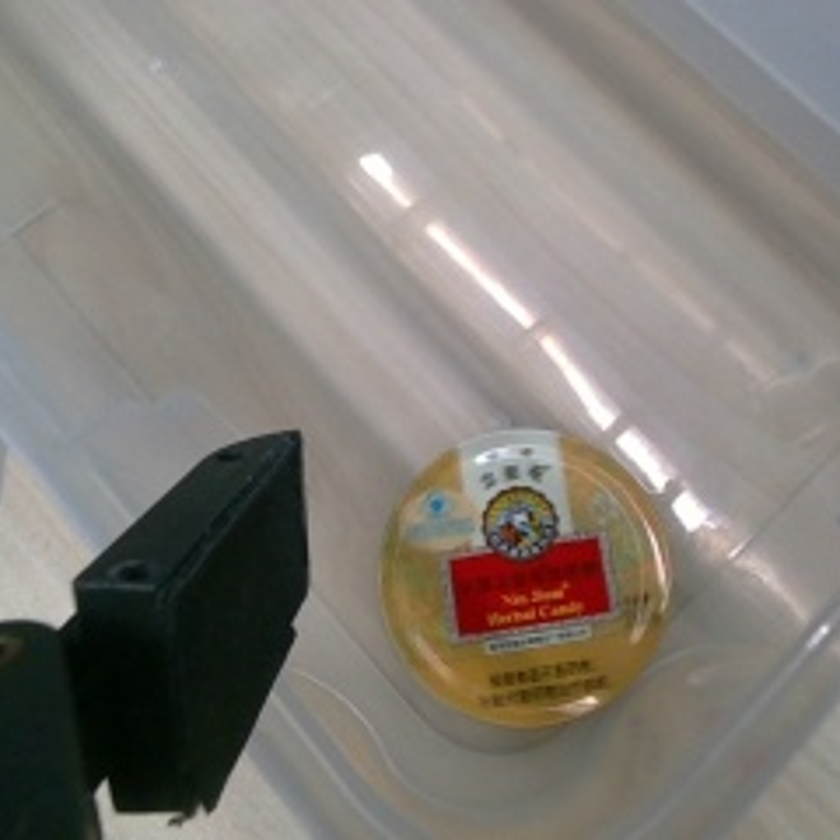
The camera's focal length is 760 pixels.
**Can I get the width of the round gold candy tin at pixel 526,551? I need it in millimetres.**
About 67mm

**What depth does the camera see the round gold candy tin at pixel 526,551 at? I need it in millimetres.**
About 174mm

